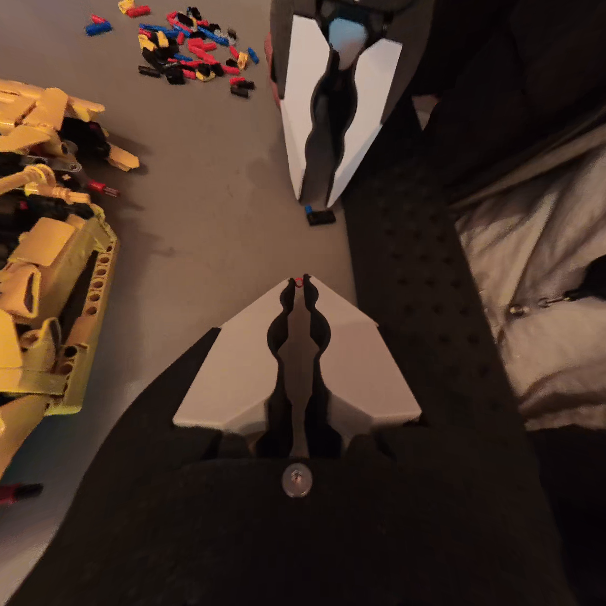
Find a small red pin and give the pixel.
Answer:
[298,282]

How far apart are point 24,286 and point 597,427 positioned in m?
0.31

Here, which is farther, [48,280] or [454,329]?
[454,329]

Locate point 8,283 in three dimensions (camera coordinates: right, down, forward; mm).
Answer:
(-119, -8, 103)

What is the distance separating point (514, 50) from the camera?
191 millimetres

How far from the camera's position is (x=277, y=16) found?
0.15m

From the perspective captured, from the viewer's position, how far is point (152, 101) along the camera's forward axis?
215 millimetres

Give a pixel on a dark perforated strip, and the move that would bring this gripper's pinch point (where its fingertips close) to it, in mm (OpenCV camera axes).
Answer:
[426,295], offset (89, 9, 30)

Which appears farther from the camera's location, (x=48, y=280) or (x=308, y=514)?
(x=48, y=280)

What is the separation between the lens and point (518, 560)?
1.60 inches

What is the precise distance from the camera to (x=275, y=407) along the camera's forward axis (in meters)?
0.07

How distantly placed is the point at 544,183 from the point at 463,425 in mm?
273

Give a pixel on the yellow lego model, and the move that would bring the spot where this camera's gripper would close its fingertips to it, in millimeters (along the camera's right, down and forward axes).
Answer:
(49, 262), offset (-113, -4, -40)

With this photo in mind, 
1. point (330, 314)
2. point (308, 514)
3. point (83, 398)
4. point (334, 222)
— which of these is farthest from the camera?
point (334, 222)

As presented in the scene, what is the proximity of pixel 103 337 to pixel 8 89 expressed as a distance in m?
0.15

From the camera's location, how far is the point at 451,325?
0.582 feet

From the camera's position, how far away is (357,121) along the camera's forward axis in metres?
0.17

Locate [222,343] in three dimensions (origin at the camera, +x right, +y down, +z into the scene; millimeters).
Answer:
(-28, 14, 87)

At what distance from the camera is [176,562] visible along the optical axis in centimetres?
4.0

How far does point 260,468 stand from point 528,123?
28.4 centimetres
